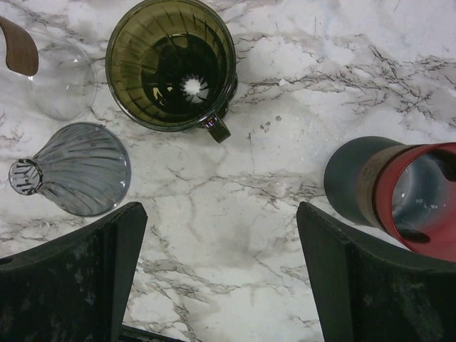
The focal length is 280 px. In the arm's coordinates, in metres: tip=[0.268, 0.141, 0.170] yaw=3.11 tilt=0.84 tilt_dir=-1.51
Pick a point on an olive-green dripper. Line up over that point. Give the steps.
Olive-green dripper: pixel (172, 55)
Where the gripper would land: (239, 185)
Offset right in the picture ≈ -0.060 m
Offset up in the picture ≈ 0.128 m
Picture right, in the arm's axes = (cos(yaw), sin(yaw)) = (cos(3.11), sin(3.11)) = (-1.000, 0.032)
Picture up, in the arm's axes = (-sin(yaw), cos(yaw)) = (-0.032, -1.000)
Move = offset right · picture right + offset up · picture up = -0.060 · (-1.000, 0.032) + 0.128 · (-0.032, -1.000) = (0.056, -0.130) m
Goal = tip + move = (0.268, 0.141) + (0.056, -0.130) = (0.324, 0.011) m
Length of the move = √(0.056² + (-0.130)²) = 0.142 m
Already lined up (within 0.02 m)? 0.142 ≥ 0.02, so no
